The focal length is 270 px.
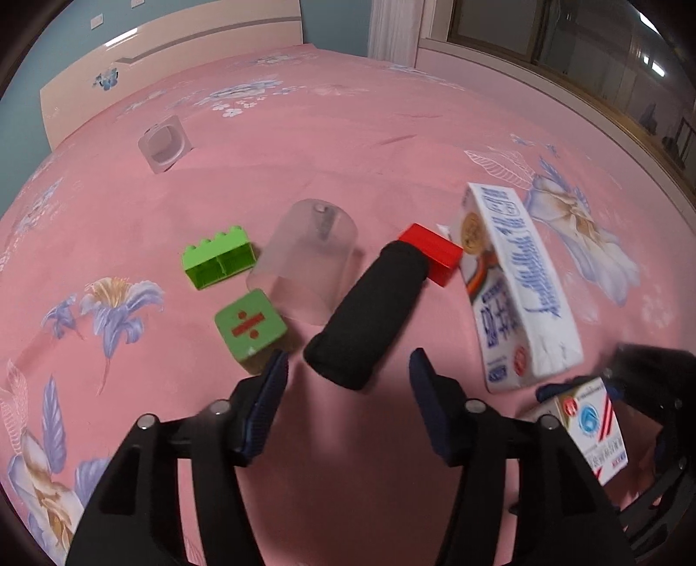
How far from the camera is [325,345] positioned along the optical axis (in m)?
0.121

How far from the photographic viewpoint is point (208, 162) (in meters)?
0.248

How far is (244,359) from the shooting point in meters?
0.111

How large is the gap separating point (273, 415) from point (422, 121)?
1.299ft

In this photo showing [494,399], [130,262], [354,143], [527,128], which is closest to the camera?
[494,399]

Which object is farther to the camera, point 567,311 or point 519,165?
point 519,165

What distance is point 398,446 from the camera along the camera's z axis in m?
0.109

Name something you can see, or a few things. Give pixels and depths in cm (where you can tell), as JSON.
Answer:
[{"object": "clear lid", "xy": [165, 141]}, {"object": "green brick", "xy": [217, 261], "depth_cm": 14.2}, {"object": "headboard", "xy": [173, 48]}, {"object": "black foam tube", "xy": [369, 309], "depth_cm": 13.0}, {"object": "green cube", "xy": [250, 325], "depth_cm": 11.9}, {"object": "clear plastic cup", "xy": [309, 261]}]

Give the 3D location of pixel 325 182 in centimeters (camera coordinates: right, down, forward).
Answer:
(-2.3, -9.5, 22.2)

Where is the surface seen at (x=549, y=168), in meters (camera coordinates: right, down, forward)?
(0.299, -0.183, 0.289)

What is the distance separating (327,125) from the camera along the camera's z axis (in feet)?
0.977

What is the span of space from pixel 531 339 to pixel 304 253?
114 mm

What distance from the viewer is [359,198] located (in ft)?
0.688

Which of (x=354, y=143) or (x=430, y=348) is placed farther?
(x=354, y=143)

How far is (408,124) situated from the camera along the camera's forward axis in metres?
0.311

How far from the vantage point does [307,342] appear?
13.9 centimetres

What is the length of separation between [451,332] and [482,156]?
24.8 centimetres

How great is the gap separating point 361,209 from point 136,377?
19.7 cm
